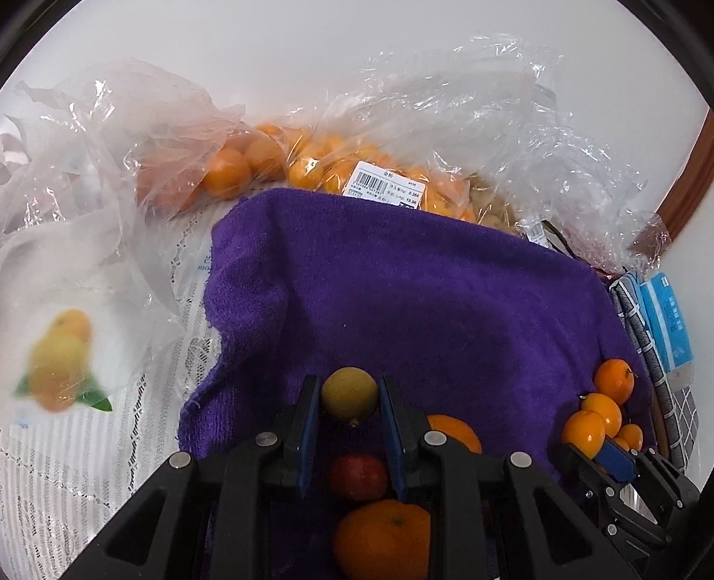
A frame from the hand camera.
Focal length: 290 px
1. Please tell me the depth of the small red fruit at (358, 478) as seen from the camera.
around 3.5 inches
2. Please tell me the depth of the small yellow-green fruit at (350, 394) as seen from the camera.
around 4.2 inches
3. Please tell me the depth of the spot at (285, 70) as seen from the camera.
around 8.3 inches
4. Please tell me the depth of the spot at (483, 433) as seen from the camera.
around 5.3 inches
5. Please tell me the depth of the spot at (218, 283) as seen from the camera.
around 4.3 inches
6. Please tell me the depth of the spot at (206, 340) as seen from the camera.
around 5.3 inches
